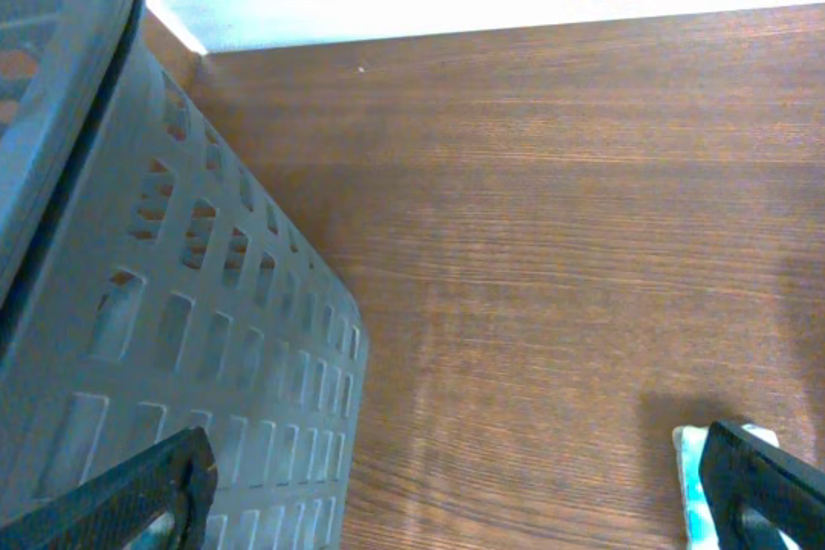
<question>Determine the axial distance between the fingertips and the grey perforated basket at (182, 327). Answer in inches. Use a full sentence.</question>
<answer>Moving straight along its axis, the tool tip reaches the level of the grey perforated basket at (182, 327) after 2.7in.</answer>
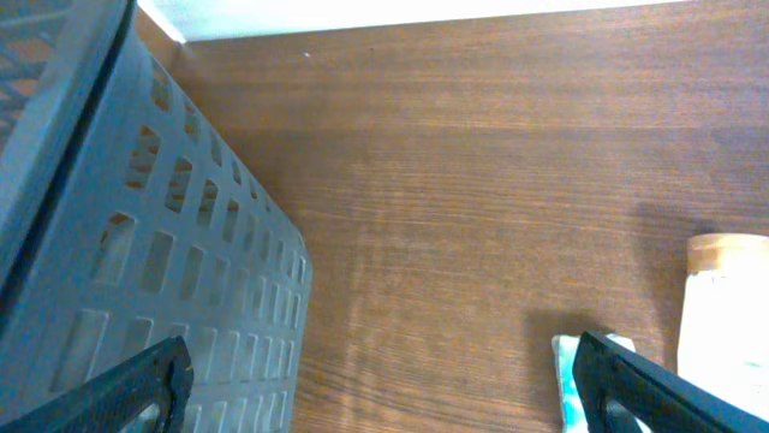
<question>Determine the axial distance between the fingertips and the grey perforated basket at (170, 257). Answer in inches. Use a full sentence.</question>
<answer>Moving straight along its axis, the tool tip reaches the level of the grey perforated basket at (170, 257) after 2.8in.</answer>
